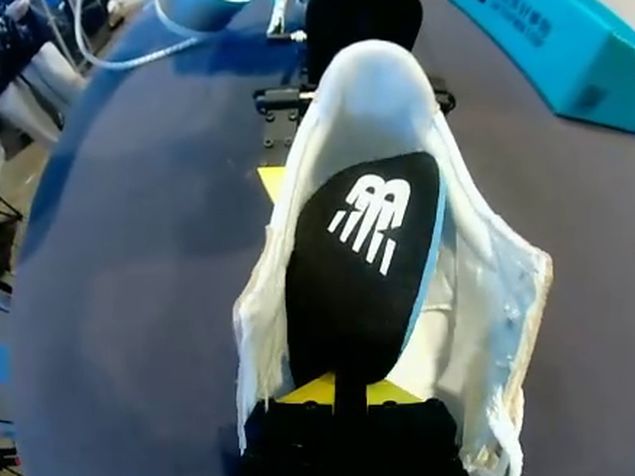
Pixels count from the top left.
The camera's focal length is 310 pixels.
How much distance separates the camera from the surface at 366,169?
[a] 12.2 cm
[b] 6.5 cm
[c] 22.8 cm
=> [a] 12.2 cm
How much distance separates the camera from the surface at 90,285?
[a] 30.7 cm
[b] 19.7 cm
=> [b] 19.7 cm
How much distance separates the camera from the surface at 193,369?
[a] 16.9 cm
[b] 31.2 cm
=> [a] 16.9 cm
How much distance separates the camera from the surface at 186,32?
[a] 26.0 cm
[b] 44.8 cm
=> [a] 26.0 cm
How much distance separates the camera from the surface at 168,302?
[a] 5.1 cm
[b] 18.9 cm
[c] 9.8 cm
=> [b] 18.9 cm
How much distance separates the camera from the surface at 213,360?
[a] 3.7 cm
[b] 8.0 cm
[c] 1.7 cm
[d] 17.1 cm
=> [d] 17.1 cm
